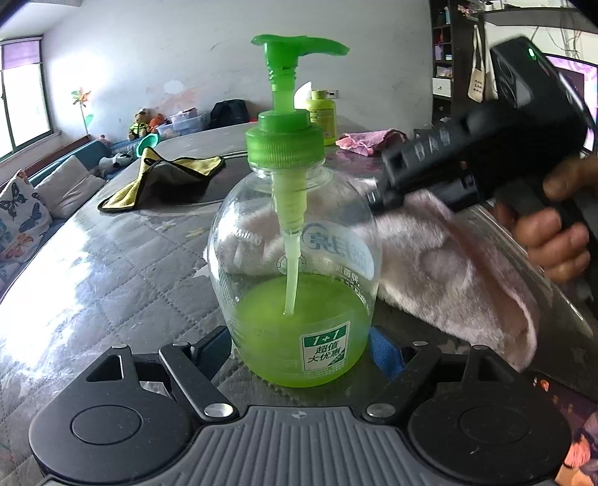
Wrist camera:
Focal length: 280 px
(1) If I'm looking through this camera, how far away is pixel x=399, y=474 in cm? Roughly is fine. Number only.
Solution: 4
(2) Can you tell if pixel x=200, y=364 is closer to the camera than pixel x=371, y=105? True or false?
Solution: true
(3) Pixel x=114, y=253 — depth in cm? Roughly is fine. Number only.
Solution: 27
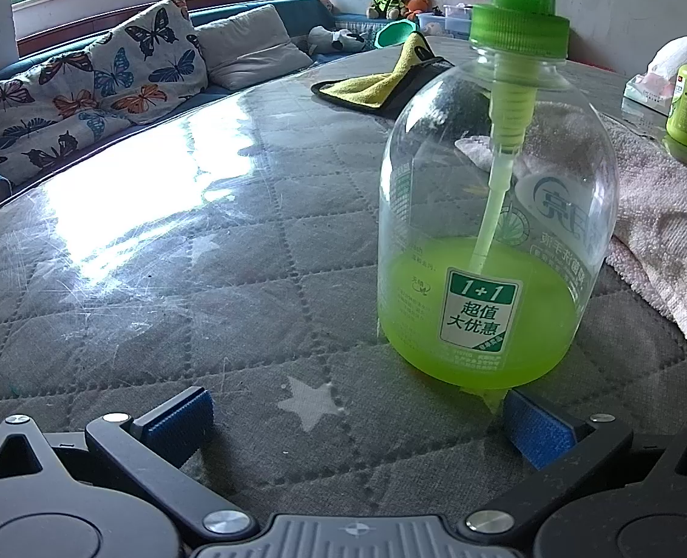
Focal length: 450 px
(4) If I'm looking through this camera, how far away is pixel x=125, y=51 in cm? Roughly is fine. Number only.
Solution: 148
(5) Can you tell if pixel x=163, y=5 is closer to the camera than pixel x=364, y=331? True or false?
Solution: false
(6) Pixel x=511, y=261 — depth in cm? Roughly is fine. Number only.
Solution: 13
